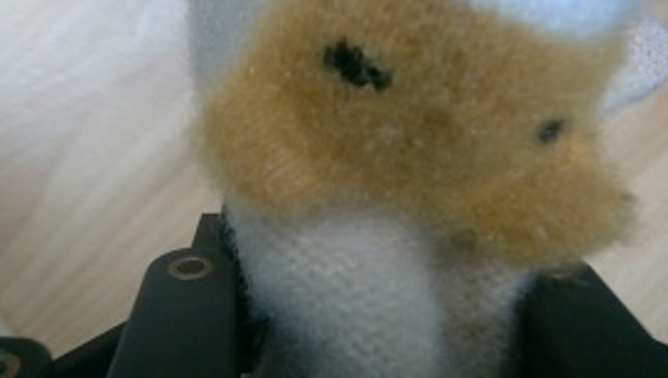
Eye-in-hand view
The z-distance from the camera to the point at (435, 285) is 0.071 m.
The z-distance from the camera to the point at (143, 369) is 0.058 m.
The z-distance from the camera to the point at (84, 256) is 0.215 m.
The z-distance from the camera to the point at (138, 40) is 0.231 m.
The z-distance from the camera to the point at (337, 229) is 0.070 m.
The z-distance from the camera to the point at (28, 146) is 0.215 m.
